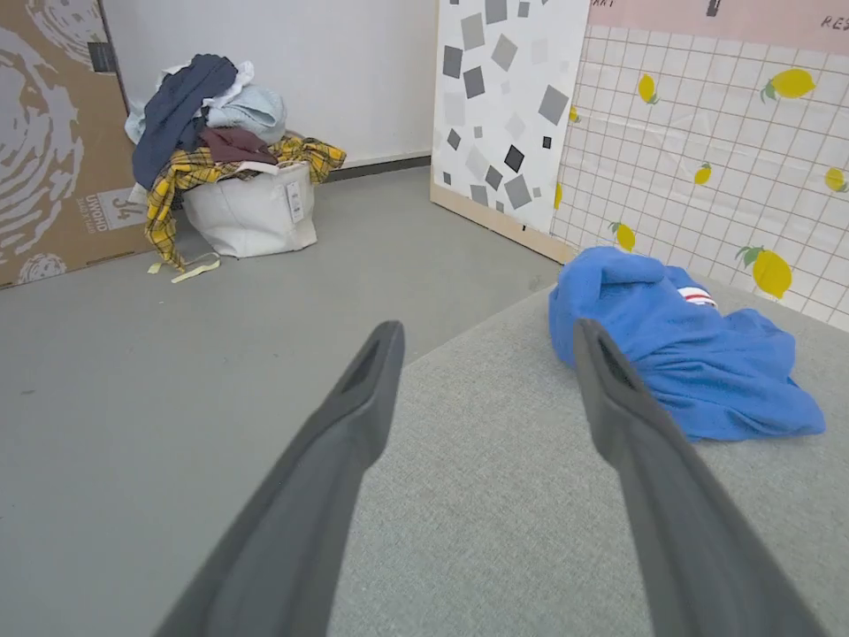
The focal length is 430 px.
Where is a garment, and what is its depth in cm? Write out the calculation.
Position in the image: (711, 359)
Endpoints: (560, 275), (818, 432)
Size in pixels = √((818 − 560)² + (432 − 275)²) = 302 px
Physical size ≈ 21.3 cm
Depth = focal length × physical size / size in pixels = 430 × 21.3 / 302 = 30.3 cm
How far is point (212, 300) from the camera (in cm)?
112.0
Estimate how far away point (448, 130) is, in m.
1.49
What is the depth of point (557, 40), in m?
1.09
